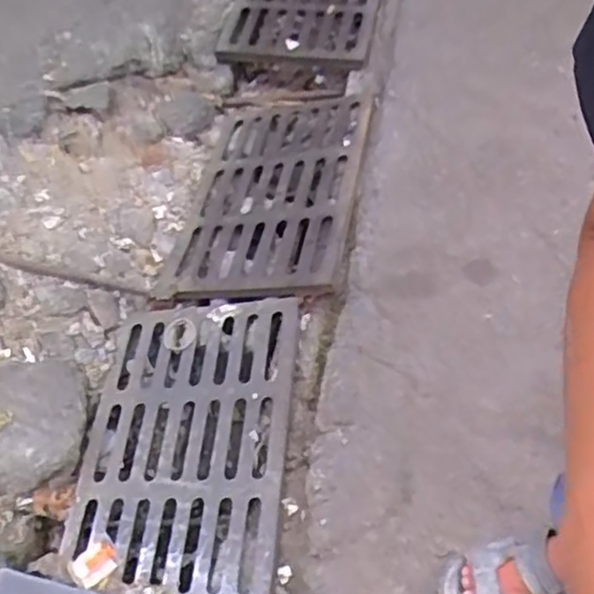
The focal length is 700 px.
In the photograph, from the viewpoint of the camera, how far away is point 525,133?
1.790 metres

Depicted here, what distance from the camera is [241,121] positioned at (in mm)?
2072

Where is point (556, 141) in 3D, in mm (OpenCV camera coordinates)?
(604, -361, 1639)

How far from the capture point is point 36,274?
155.8cm

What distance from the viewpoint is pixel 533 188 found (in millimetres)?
1533

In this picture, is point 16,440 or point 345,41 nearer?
point 16,440

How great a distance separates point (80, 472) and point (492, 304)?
2.823 ft

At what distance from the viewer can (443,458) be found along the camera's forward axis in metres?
1.202

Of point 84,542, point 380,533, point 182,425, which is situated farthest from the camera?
point 182,425

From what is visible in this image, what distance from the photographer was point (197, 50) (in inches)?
84.19

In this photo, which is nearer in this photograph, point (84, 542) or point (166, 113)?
point (84, 542)

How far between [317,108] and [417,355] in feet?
3.051

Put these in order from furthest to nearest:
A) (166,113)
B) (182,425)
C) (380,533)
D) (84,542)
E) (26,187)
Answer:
(166,113)
(26,187)
(182,425)
(84,542)
(380,533)

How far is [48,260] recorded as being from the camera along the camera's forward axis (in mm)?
1591

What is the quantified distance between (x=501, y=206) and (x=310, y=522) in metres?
0.764

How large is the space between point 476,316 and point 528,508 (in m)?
0.371

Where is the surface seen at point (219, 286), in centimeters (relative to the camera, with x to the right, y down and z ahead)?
(-17.3, -2.4, 156.1)

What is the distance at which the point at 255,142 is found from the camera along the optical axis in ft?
6.215

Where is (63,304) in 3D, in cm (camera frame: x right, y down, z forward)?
(-50.8, 1.7, 151.7)

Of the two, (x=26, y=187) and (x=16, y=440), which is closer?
(x=16, y=440)

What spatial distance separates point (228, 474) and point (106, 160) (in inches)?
37.10

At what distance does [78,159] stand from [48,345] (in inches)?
22.86

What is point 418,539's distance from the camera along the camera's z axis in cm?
112.2
